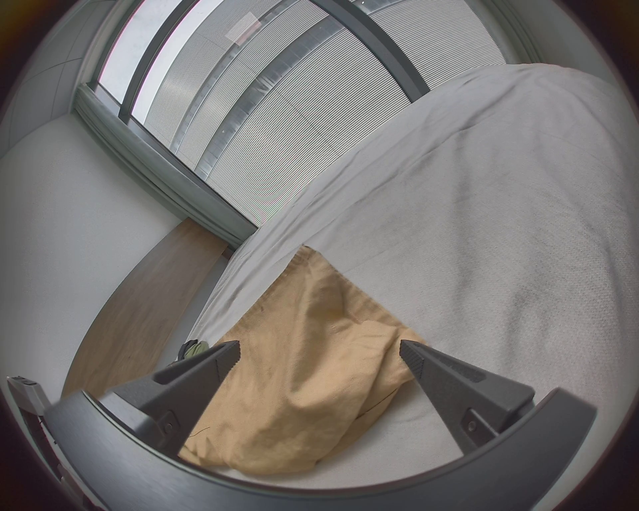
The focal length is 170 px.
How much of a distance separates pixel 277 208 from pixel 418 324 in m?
1.18

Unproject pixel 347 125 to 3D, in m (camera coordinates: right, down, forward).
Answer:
(0.164, -0.728, 0.810)

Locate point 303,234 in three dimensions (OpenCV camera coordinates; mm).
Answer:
(-36, -53, 410)

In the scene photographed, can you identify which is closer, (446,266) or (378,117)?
(446,266)

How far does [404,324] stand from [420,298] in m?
0.02

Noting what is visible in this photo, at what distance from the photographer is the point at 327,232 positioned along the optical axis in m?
0.32

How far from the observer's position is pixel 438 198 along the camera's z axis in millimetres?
166

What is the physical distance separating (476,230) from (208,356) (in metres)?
0.20

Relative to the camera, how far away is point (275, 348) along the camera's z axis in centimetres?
19.7

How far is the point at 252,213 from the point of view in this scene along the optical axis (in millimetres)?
1200

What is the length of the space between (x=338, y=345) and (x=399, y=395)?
5.9cm

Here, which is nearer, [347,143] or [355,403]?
[355,403]

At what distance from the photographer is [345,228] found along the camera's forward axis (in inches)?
10.96

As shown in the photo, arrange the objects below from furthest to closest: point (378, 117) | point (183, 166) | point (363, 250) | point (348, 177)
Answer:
1. point (183, 166)
2. point (378, 117)
3. point (348, 177)
4. point (363, 250)

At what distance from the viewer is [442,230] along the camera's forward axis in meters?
0.14

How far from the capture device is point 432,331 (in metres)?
0.10

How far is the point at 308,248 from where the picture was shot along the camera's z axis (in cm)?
26.7

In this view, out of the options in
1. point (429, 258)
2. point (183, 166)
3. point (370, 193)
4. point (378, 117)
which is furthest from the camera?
point (183, 166)

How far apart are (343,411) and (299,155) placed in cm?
111.2

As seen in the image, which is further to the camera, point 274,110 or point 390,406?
point 274,110

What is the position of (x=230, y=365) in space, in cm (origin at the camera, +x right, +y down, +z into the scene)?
(-4.8, 6.0, 7.8)

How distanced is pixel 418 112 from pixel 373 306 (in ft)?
2.22

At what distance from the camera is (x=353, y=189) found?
0.37m
